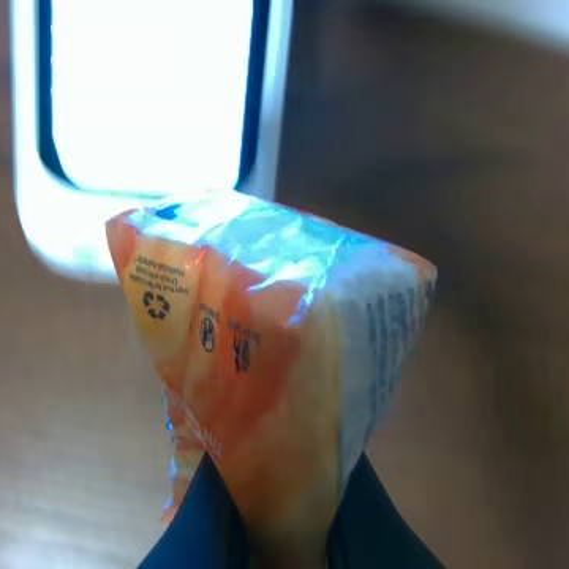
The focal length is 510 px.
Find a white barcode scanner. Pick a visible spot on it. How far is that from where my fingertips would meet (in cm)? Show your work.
Where the fingertips would meet: pixel (269, 470), depth: about 9.5 cm
White barcode scanner: pixel (150, 76), depth: about 17.2 cm
Ahead = object depth - fingertip depth = 17.2 - 9.5 = 7.7 cm
Right of the fingertips: about -4.0 cm
Down from the fingertips: about -10.4 cm
Straight-line distance = sqrt(ahead^2 + right^2 + down^2) = sqrt(7.7^2 + (-4.0)^2 + (-10.4)^2) = 13.5 cm
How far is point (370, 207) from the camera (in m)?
0.260
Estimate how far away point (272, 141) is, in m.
0.180
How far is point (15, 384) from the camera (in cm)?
23.0
